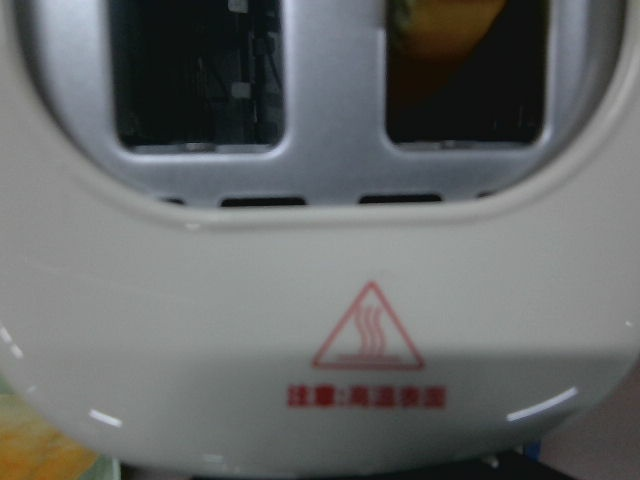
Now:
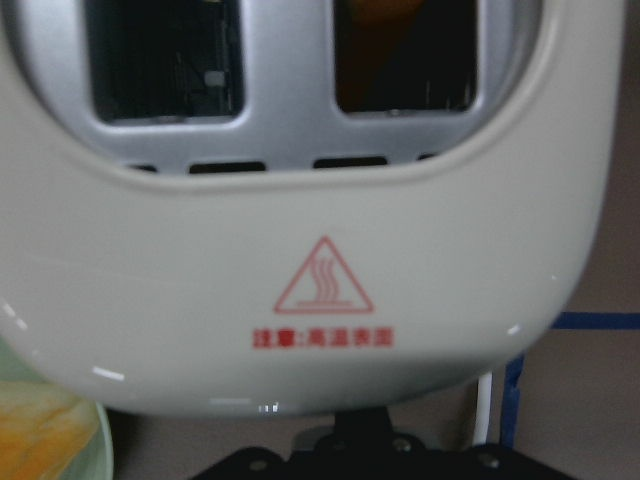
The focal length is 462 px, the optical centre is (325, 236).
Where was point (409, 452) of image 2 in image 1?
on the gripper
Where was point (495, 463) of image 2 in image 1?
on the gripper
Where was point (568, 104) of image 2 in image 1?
out of view
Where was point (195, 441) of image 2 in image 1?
out of view
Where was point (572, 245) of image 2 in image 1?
out of view
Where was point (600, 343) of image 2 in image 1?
out of view
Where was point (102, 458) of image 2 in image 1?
out of view
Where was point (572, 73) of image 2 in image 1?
out of view
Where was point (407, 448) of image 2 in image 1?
on the gripper
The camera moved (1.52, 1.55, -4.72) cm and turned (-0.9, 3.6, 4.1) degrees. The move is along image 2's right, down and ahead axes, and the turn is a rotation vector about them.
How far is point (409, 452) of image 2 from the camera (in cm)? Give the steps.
In image 1: it moves with the camera, so can't triangulate
Depth by eye: about 11.1 cm
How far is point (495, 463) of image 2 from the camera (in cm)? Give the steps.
In image 1: it moves with the camera, so can't triangulate
Depth by eye: about 10.3 cm
